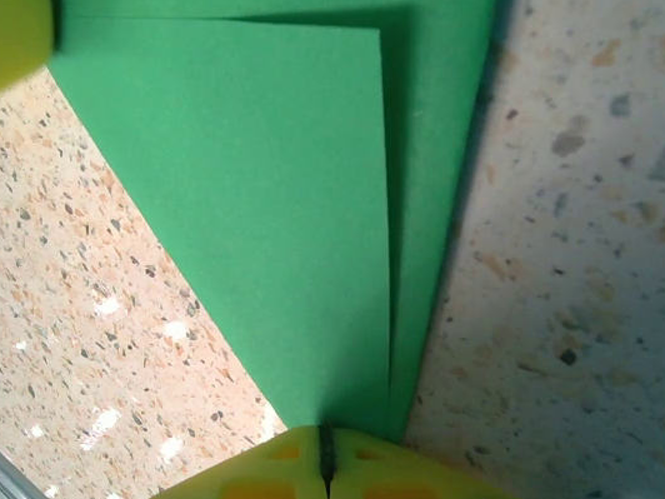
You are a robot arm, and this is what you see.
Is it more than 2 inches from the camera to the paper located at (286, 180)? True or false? true
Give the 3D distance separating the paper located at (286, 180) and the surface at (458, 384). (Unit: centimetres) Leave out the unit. 4.0
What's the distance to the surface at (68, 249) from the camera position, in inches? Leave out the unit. 4.6
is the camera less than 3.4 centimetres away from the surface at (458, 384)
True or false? false
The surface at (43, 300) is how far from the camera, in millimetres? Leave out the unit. 134
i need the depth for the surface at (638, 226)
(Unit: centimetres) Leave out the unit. 5.4
